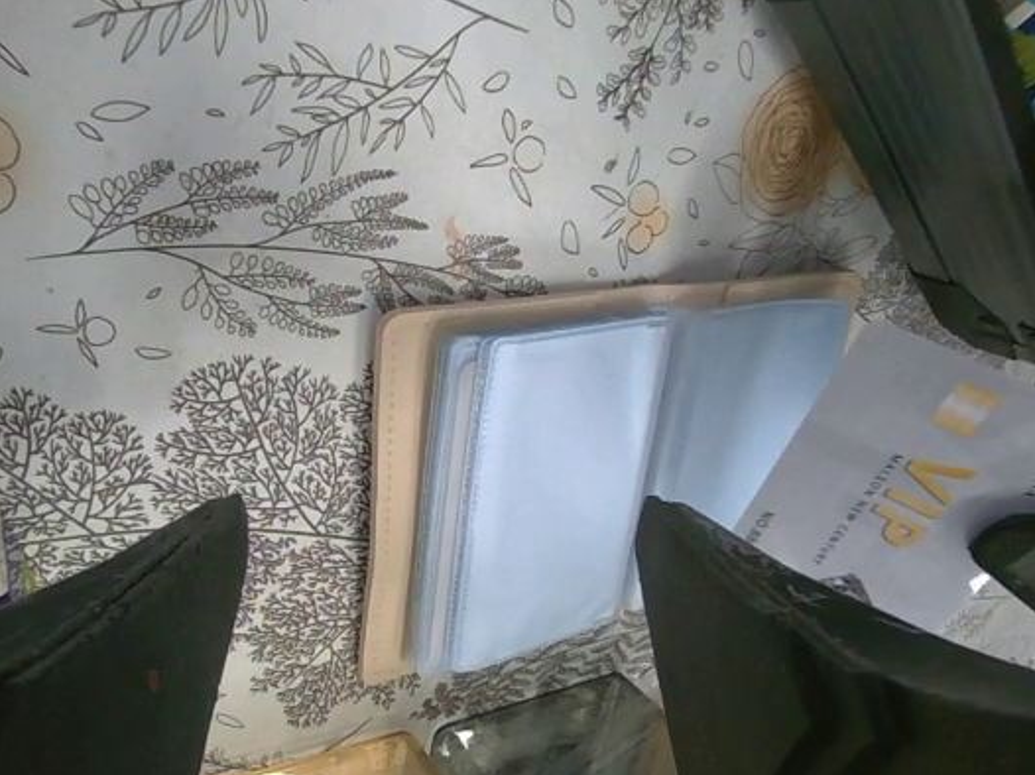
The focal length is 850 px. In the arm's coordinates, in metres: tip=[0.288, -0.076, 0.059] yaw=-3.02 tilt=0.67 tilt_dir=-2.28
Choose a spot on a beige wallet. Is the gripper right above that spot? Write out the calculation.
Beige wallet: at (416, 327)
Spot straight below the gripper: (334, 414)
Error right in the image ≈ 0.017 m
Error up in the image ≈ 0.019 m
Image right, in the arm's axes = (cos(yaw), sin(yaw)) = (cos(-3.02), sin(-3.02)) = (-0.993, -0.121)
Image up, in the arm's axes = (-sin(yaw), cos(yaw)) = (0.121, -0.993)
Move = error right × image right + error up × image up = 0.017 × (-0.993, -0.121) + 0.019 × (0.121, -0.993) = (-0.015, -0.021) m
Target = tip + move = (0.288, -0.076) + (-0.015, -0.021) = (0.273, -0.097) m
Length of the move = √((-0.015)² + (-0.021)²) = 0.026 m
Lined up (within 0.02 m)? 0.026 ≥ 0.02, so no
